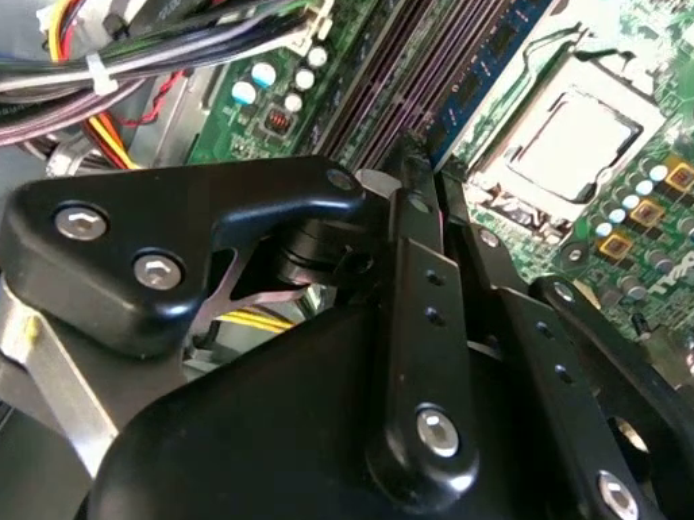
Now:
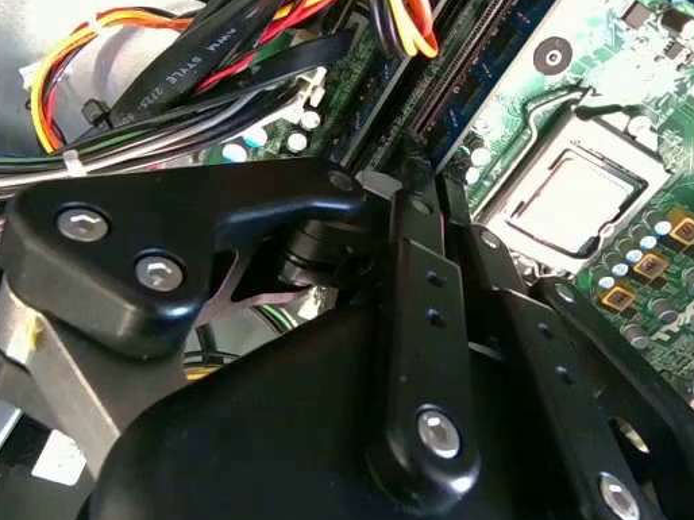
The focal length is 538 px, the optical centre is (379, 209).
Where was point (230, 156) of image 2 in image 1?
[239, 96]
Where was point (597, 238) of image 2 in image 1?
[594, 184]
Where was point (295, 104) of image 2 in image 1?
[303, 32]
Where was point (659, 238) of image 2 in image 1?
[655, 184]
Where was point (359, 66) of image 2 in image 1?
[365, 8]
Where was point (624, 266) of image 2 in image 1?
[621, 212]
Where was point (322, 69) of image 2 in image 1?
[329, 0]
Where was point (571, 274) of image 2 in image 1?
[569, 222]
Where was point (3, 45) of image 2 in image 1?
out of view
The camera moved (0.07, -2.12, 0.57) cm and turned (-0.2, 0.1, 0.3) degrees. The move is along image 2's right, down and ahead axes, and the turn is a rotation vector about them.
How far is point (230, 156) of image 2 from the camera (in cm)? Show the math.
Match in image 1: (239, 96)
Lens distortion: small
Without the rotation = (239, 96) rotated by (0.2, -0.1, -0.3) degrees = (237, 95)
Parallax in y = 95 - 156 = -61 px
Pixels from centre = 95 - 209 = -114 px
Depth = (focal length * move down - pixels from centre * move ahead) / parallax = (538 * (-2.12) - (-114) * 0.57) / (-61) = (-1140.56 - (-64.98)) / (-61) = -1075.58 / (-61) = 17.6 cm
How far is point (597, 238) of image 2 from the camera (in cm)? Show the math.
Match in image 1: (594, 184)
Lens distortion: small
Without the rotation = (594, 184) rotated by (0.2, -0.1, -0.3) degrees = (593, 181)
Parallax in y = 181 - 238 = -57 px
Pixels from centre = 181 - 209 = -28 px
Depth = (focal length * move down - pixels from centre * move ahead) / parallax = (538 * (-2.12) - (-28) * 0.57) / (-57) = (-1140.56 - (-15.96)) / (-57) = -1124.6 / (-57) = 19.7 cm
